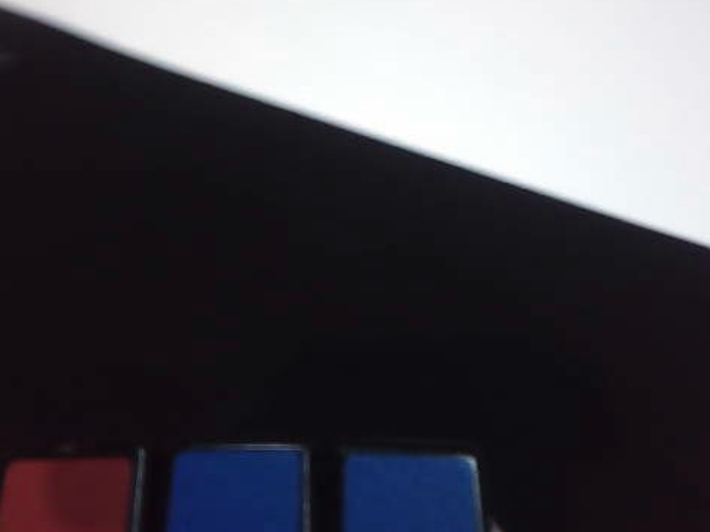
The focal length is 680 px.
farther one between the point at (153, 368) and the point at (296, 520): The point at (153, 368)
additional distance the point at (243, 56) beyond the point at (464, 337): 0.048 metres
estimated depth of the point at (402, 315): 0.189 metres
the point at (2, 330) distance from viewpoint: 0.194 metres
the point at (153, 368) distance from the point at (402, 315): 0.069 metres
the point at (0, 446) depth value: 0.180 metres
